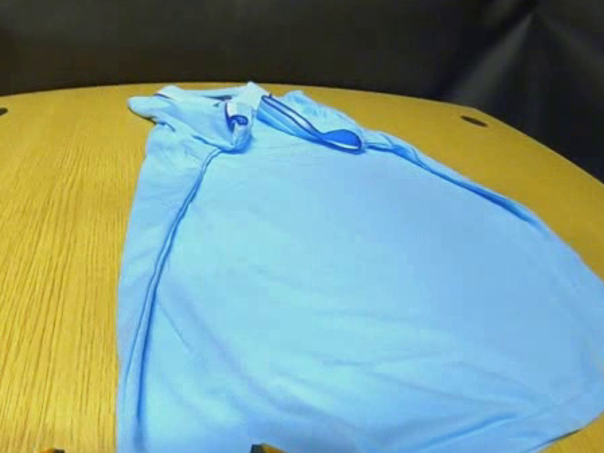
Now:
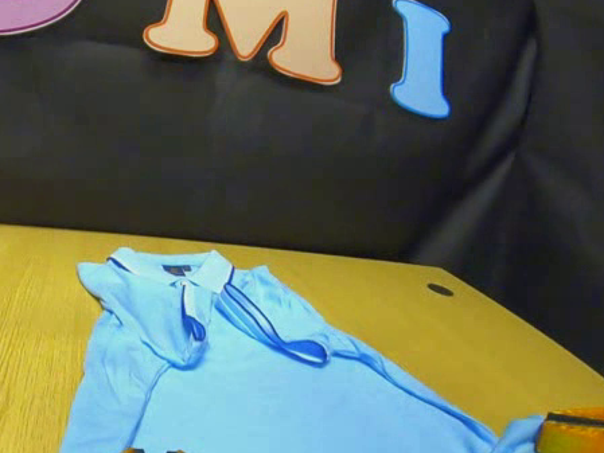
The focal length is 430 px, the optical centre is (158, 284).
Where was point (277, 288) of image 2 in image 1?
[312, 105]
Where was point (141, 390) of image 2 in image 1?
[197, 166]
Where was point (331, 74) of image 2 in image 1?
out of view
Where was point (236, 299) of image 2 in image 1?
[274, 106]
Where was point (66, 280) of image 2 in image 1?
[116, 125]
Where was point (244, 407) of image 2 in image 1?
[290, 176]
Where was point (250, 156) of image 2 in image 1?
[272, 10]
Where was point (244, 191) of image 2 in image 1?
[272, 41]
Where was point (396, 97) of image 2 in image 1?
out of view
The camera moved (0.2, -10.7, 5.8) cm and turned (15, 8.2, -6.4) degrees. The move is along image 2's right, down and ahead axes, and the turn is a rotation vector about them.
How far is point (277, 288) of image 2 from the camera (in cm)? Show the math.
Same point in image 1: (312, 105)
Lens distortion: too large to triangulate
Estimated depth ≈ 48.1 cm
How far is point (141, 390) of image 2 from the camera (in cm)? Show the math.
Same point in image 1: (197, 166)
Lens distortion: too large to triangulate
Estimated depth ≈ 30.9 cm
